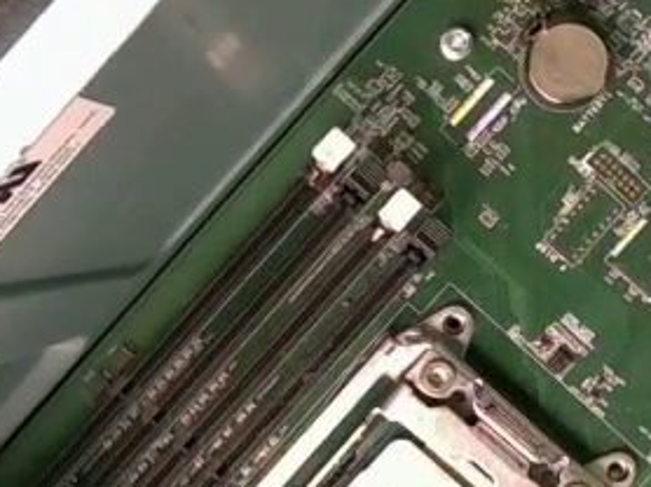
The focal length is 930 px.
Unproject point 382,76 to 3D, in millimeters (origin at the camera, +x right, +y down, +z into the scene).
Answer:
(15, -42, 231)

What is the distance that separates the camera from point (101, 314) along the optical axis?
22.7cm

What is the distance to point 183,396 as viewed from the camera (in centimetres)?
23.6

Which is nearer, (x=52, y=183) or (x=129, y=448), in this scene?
(x=52, y=183)

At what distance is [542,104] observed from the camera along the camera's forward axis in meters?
0.226

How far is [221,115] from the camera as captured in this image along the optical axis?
7.21 inches

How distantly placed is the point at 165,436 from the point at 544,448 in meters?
0.094

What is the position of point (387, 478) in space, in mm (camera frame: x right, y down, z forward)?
(15, 57, 225)

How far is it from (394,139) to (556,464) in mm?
91

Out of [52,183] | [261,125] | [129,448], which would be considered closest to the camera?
[52,183]

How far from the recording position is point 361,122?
0.231m

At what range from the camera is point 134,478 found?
239 mm

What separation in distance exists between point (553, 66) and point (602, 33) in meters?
0.016

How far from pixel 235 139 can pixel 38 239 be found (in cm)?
6.9

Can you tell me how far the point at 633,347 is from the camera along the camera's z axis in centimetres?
22.6

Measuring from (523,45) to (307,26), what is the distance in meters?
0.067

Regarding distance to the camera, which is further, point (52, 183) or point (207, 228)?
point (207, 228)

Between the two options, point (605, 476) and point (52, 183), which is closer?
point (52, 183)

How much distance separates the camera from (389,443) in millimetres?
225

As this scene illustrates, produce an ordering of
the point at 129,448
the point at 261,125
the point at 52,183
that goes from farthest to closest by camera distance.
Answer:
the point at 129,448
the point at 261,125
the point at 52,183

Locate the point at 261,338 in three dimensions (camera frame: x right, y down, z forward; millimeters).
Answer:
(-15, 23, 233)

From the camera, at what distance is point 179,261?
0.236 metres
